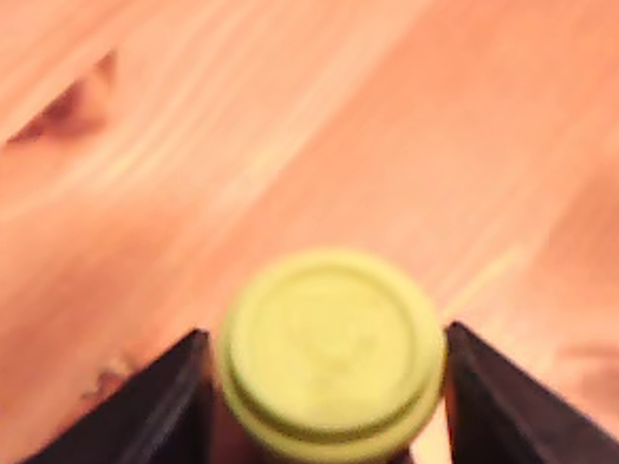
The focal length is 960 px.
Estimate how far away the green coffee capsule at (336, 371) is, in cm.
13.1
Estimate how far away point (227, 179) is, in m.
0.180
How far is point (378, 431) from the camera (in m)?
0.122
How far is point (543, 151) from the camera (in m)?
0.185
